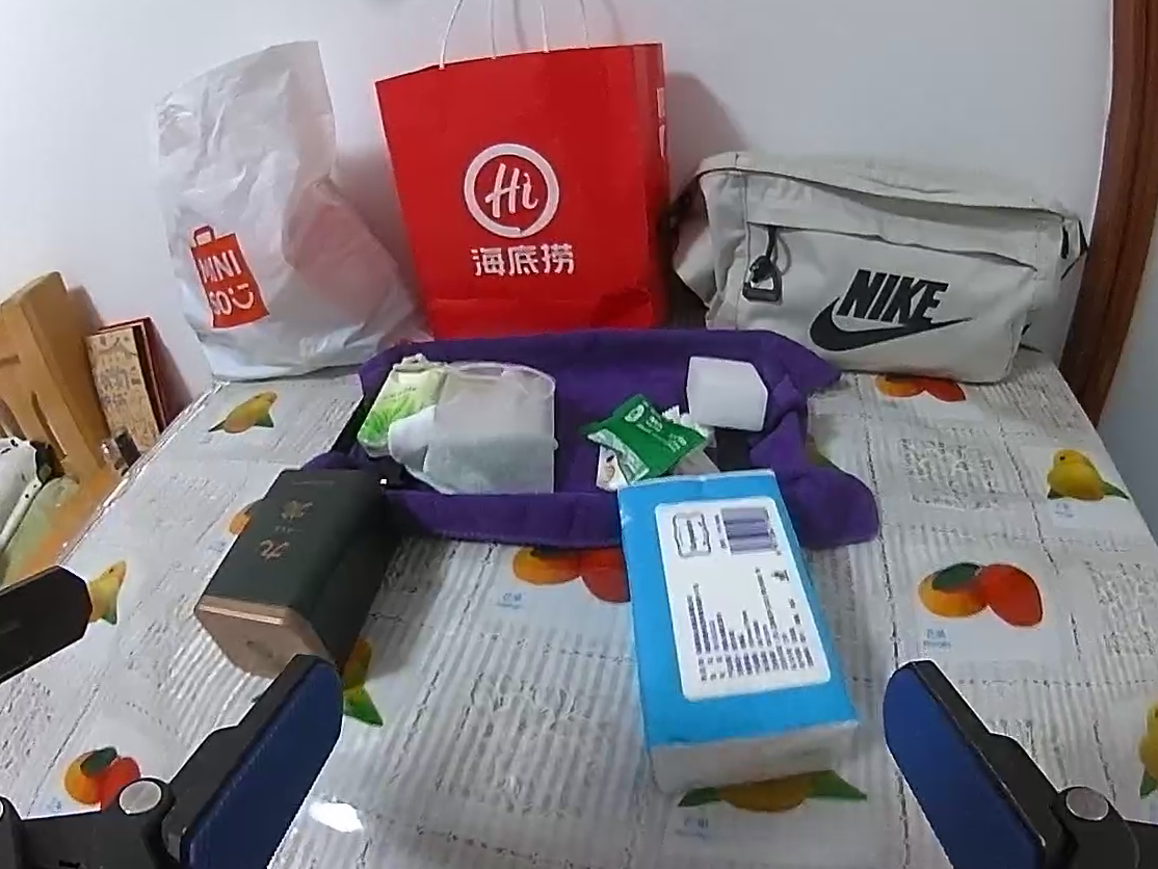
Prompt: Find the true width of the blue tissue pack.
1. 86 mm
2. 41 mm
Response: 1

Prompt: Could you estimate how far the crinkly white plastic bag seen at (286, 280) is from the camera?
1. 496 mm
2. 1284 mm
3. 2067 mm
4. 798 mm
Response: 1

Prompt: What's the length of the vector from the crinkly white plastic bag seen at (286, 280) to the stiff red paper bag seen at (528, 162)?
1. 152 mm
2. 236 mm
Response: 2

